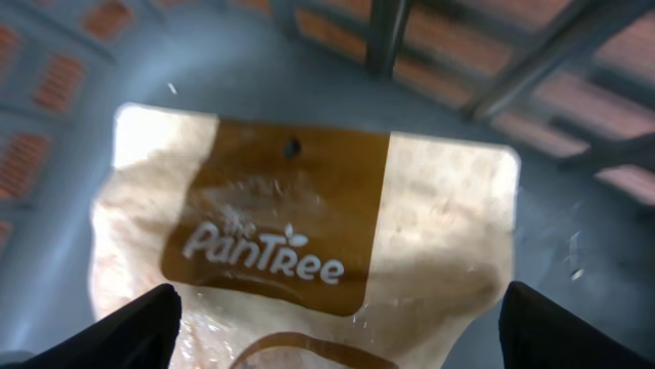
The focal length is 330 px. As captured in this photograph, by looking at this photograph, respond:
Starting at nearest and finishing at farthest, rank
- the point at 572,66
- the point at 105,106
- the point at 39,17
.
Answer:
the point at 572,66, the point at 39,17, the point at 105,106

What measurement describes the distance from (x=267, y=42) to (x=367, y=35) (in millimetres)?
48

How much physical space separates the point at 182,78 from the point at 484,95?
0.114 meters

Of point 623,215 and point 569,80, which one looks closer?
point 569,80

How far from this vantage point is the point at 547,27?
0.198ft

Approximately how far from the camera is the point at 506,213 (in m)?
0.121

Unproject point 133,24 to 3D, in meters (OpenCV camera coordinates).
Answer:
(-0.071, -0.058, 0.119)

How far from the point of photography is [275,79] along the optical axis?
131 mm

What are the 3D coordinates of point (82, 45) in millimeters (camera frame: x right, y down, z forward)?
(-85, -48, 114)

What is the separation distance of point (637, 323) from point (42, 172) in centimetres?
22.1

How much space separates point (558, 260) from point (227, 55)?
14.8cm

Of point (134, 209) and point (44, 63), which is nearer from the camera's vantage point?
point (44, 63)

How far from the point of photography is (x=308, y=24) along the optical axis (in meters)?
0.104

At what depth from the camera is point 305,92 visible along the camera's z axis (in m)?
0.129

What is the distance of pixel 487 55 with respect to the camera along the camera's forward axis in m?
0.077

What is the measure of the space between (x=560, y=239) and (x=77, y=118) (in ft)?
0.609

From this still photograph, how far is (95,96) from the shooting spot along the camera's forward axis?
4.99 inches

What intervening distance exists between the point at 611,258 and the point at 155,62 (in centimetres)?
18.5

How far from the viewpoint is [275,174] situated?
0.128m

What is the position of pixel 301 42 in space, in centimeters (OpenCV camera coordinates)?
(-1.0, -5.1, 11.8)

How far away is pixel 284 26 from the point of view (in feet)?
0.372

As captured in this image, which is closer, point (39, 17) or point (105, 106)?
point (39, 17)

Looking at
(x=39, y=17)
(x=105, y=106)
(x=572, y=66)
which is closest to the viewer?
(x=572, y=66)
